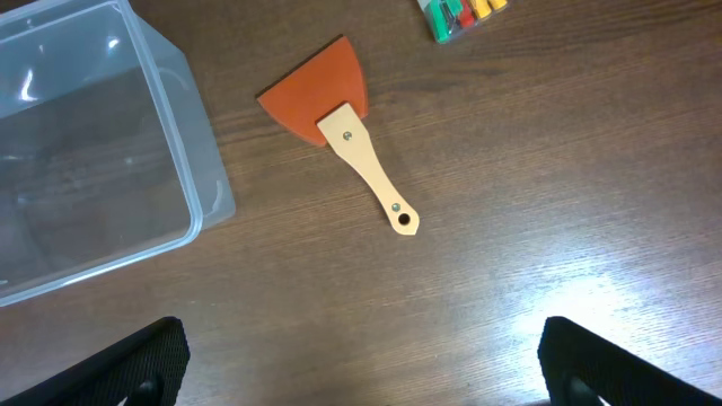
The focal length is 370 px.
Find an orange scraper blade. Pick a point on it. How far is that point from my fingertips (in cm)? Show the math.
Where the fingertips would meet: pixel (356, 336), depth ≈ 9.5 cm
Orange scraper blade: pixel (324, 85), depth ≈ 32.8 cm
Ahead = object depth - fingertip depth = 32.8 - 9.5 = 23.3 cm
Right of the fingertips ≈ -3.0 cm
Down from the fingertips ≈ -13.9 cm
Total distance = √(ahead² + right² + down²) = √(23.3² + (-3.0)² + (-13.9)²) = 27.3 cm
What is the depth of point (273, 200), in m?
0.346
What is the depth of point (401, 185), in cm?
33.9
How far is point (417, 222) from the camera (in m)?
0.325
